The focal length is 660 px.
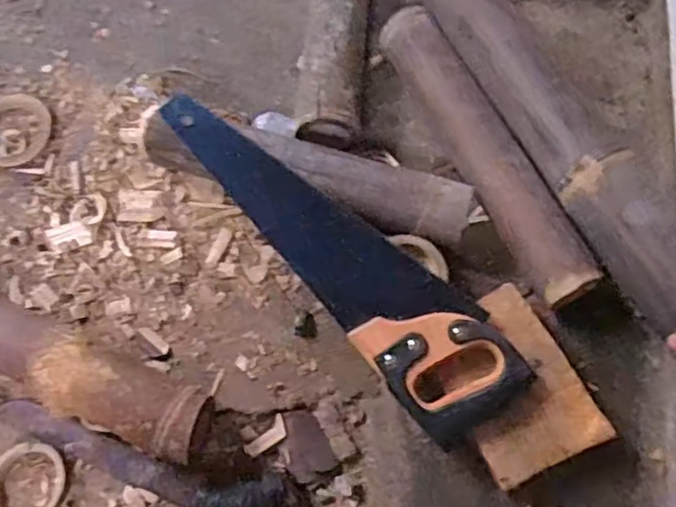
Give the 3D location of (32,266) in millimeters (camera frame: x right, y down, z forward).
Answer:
(-336, 15, 726)

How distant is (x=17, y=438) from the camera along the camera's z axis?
667 mm

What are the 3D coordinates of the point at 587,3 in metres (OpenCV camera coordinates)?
(0.302, -0.302, 0.788)

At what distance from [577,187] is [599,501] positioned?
11.73 inches

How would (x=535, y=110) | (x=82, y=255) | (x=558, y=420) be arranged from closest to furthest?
(x=558, y=420), (x=535, y=110), (x=82, y=255)

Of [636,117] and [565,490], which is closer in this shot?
[565,490]

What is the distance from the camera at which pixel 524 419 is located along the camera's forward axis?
60.6 cm

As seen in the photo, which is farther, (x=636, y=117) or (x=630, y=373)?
(x=636, y=117)

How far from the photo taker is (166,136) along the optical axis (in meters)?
0.703

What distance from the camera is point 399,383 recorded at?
1.965 ft

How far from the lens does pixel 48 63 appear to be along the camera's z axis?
81.2 centimetres

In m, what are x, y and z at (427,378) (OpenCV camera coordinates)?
(0.083, 0.115, 0.602)

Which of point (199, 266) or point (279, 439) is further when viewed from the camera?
point (199, 266)

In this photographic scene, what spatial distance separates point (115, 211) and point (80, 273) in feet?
0.259

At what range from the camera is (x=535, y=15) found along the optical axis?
0.792 m

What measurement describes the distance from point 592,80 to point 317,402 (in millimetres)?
484

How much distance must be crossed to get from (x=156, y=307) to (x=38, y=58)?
362 millimetres

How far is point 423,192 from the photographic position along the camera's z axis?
2.206ft

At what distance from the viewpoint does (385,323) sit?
23.97 inches

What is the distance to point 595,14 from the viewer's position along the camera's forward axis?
783 mm

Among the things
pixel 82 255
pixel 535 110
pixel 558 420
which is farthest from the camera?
pixel 82 255

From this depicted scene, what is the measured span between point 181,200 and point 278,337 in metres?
0.198

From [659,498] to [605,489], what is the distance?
0.157 ft
